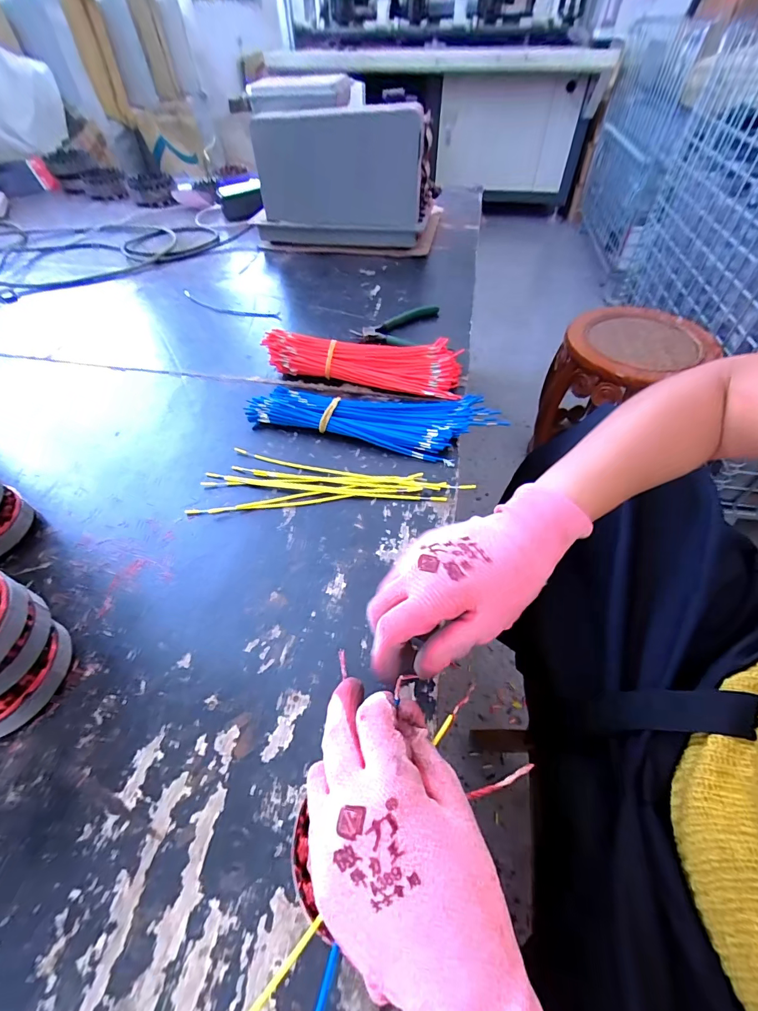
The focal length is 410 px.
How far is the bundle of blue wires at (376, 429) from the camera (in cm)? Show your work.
Edge pixels: (245, 412), (508, 424)
Actual size ~ 30.1 cm
Size in pixels = sqrt((508 - 245)**2 + (424 - 412)**2) = 263 px
Distance = focal length * actual size / size in pixels = 410 * 30.1 / 263 = 46.9 cm
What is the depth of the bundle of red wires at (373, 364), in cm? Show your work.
Edge pixels: (269, 359), (462, 369)
Actual size ~ 25.2 cm
Size in pixels = sqrt((462 - 269)**2 + (369 - 359)**2) = 193 px
Distance = focal length * actual size / size in pixels = 410 * 25.2 / 193 = 53.5 cm
